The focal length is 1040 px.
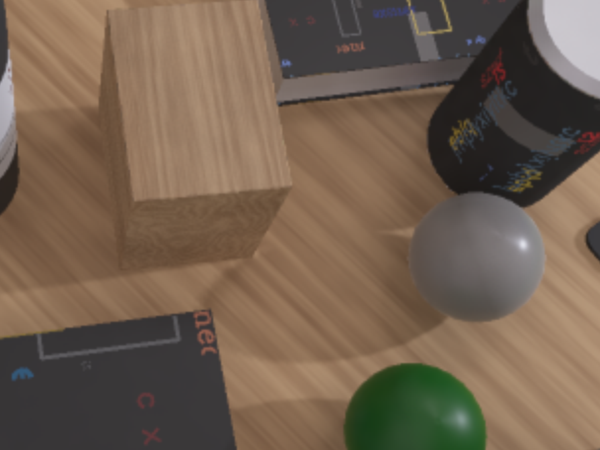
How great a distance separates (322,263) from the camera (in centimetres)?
48.9

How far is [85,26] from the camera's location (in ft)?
1.655

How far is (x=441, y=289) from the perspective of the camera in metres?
0.456

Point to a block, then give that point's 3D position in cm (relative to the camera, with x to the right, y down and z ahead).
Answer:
(190, 133), at (-4.3, -3.5, 40.0)

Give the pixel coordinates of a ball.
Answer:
(415, 433)

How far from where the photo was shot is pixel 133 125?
39.6 centimetres

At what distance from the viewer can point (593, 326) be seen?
0.508m

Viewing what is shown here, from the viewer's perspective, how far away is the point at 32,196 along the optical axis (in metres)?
0.469

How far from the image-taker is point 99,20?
0.507m
